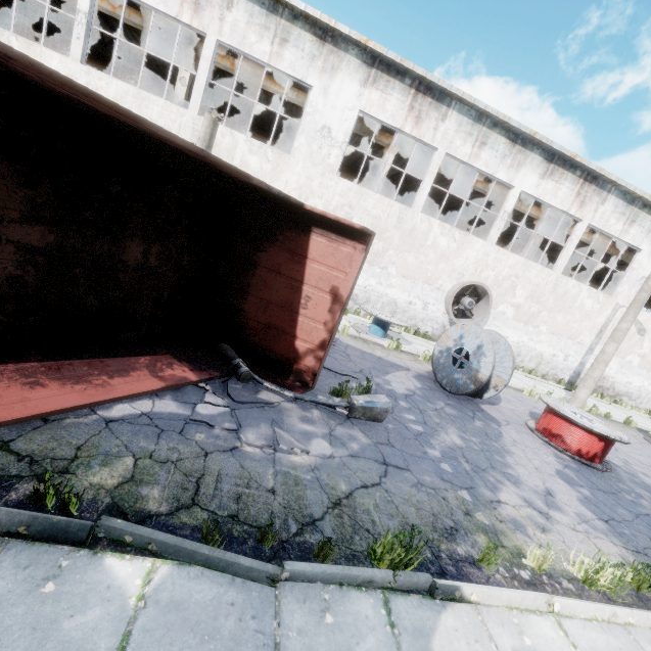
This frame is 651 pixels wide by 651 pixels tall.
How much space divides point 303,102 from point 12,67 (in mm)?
15342

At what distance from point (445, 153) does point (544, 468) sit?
41.9ft

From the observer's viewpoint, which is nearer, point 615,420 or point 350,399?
point 350,399

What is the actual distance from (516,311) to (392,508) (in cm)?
1580

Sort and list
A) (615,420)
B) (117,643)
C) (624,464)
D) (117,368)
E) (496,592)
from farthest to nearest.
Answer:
(615,420)
(624,464)
(117,368)
(496,592)
(117,643)

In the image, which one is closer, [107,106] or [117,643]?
[117,643]

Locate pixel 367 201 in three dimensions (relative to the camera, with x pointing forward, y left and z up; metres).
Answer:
(14.19, -1.81, 5.37)

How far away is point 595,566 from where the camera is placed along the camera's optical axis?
418cm

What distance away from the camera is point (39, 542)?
238cm

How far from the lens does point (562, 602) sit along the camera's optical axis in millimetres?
3491

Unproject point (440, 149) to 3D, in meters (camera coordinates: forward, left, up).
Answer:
(13.97, -4.92, 7.51)

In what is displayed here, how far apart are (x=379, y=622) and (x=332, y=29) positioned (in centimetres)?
1626

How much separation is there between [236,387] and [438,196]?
2964cm

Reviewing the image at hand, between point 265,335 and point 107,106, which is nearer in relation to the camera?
point 107,106

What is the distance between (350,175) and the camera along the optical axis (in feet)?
92.1

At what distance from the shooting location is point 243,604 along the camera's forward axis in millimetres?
2483

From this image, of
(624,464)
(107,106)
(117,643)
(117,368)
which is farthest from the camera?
(624,464)

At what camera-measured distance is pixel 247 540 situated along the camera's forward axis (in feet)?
9.78

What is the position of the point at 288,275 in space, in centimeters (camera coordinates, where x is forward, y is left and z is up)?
(578, 65, 89)

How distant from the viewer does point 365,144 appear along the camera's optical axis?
77.2 ft

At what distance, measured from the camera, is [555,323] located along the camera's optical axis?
56.7ft

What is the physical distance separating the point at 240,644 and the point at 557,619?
10.9ft

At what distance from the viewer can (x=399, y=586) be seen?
3.06 meters
